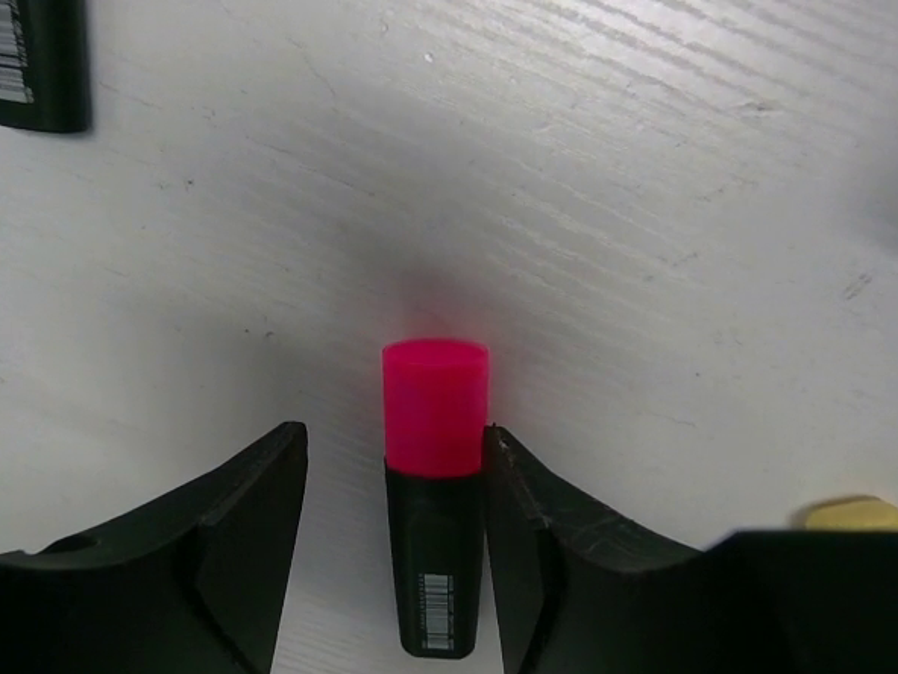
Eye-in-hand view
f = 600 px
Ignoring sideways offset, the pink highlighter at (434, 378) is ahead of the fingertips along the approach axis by 0.5 cm.
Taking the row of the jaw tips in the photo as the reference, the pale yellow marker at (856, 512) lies below it.
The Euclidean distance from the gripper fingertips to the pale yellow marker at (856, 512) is 12.7 cm.
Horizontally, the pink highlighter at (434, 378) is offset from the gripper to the right.
